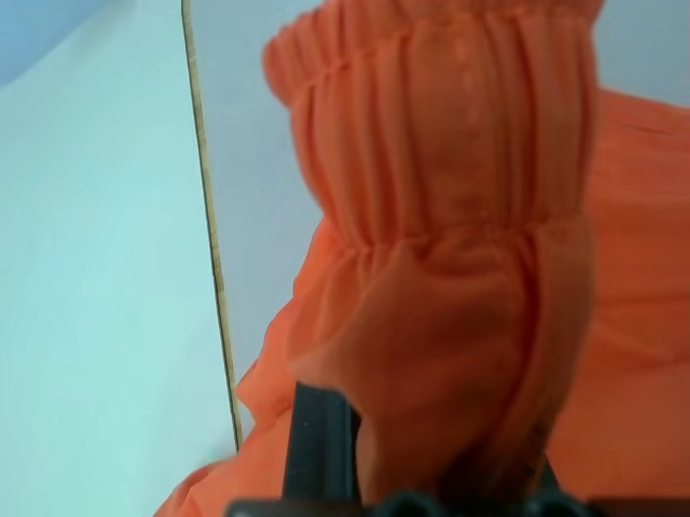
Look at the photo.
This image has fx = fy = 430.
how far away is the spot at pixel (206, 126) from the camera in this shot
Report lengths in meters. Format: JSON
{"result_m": 0.384}

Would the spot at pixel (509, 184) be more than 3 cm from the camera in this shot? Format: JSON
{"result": true}

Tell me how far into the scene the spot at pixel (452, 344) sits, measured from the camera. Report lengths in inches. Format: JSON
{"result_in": 2.8}

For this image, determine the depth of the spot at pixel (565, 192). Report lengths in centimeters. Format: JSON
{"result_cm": 7.6}

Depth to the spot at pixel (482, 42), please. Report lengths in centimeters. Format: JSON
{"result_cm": 7.4}

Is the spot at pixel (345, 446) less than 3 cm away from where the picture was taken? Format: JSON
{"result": false}

